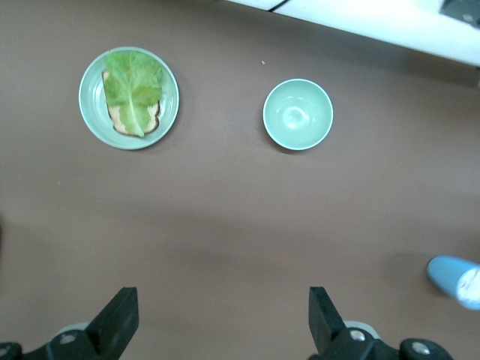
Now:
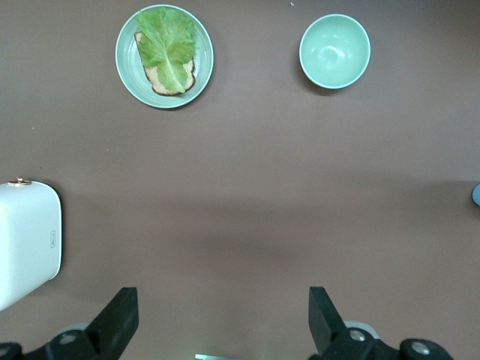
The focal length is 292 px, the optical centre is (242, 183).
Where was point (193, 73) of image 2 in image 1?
[158, 117]
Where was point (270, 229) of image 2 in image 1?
[220, 283]
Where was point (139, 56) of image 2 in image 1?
[104, 94]
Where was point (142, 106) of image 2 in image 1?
[100, 144]
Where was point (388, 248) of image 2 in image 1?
[340, 315]
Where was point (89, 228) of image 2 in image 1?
[26, 263]
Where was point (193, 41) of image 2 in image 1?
[159, 86]
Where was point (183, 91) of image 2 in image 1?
[142, 134]
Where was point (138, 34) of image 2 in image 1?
[105, 73]
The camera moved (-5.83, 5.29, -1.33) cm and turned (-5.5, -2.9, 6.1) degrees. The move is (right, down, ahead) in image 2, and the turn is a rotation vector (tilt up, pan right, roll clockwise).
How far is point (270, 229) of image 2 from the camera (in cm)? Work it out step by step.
In image 1: (220, 283)
Lens distortion: small
Corrected for the turn = (220, 283) rotated by (5.5, 2.9, -6.1) degrees = (244, 253)
Disparity in x = 244 - 270 = -26 px
Pixels from centre = 244 - 242 = 2 px
Depth = (focal length * move right - pixels from centre * move ahead) / disparity = (292 * (-5.83) - 2 * (-1.33)) / (-26) = (-1702.36 - (-2.66)) / (-26) = -1699.7 / (-26) = 65.4 cm
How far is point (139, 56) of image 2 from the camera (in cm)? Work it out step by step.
In image 1: (104, 94)
Lens distortion: small
Corrected for the turn = (104, 94) rotated by (5.5, 2.9, -6.1) degrees = (107, 80)
Disparity in x = 107 - 139 = -32 px
Pixels from centre = 107 - 242 = -135 px
Depth = (focal length * move right - pixels from centre * move ahead) / disparity = (292 * (-5.83) - (-135) * (-1.33)) / (-32) = (-1702.36 - 179.55) / (-32) = -1881.91 / (-32) = 58.8 cm
